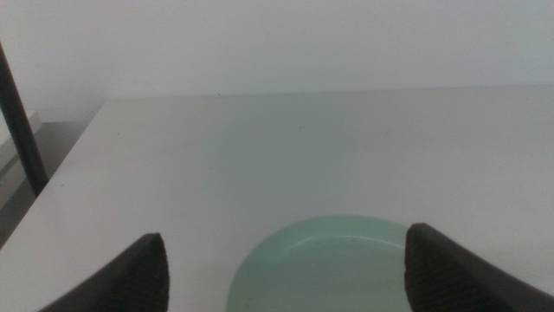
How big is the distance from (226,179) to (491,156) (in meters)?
0.302

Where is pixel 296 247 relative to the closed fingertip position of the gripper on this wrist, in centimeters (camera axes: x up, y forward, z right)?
(-4.4, 20.5, 1.2)

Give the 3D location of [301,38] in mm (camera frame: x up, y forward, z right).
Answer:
(173, 578, 37)

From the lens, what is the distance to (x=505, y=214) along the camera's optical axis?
0.365 meters

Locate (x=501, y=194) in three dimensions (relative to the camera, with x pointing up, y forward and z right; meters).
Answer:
(-0.038, 0.390, 0.223)

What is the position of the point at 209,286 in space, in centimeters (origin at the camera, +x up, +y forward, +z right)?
(-9.9, 29.9, -5.1)

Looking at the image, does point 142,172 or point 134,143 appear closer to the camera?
point 142,172

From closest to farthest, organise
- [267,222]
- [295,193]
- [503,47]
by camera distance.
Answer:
1. [267,222]
2. [295,193]
3. [503,47]

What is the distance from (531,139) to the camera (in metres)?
0.482

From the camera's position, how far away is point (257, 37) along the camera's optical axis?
57.4 centimetres

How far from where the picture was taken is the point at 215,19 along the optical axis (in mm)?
559

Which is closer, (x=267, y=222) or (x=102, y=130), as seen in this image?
(x=267, y=222)

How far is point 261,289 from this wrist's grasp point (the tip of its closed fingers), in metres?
0.186

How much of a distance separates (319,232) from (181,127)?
0.275m

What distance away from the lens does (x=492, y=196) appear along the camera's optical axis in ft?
1.270

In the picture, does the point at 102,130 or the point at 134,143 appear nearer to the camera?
the point at 134,143

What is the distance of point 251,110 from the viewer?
22.57 inches

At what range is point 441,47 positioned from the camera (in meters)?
0.593

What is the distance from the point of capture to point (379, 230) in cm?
33.2

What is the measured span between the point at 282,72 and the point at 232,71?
0.077 meters

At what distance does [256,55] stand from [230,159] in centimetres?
20.4

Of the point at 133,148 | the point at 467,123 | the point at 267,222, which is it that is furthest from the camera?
the point at 467,123

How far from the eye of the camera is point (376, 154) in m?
0.459

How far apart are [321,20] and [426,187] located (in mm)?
293

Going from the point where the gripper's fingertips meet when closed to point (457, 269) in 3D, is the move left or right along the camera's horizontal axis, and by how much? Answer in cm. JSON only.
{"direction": "right", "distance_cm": 3.7}

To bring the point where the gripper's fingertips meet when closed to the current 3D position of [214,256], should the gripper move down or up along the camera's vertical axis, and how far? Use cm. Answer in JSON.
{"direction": "down", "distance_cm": 5.2}

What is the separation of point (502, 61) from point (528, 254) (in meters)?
0.393
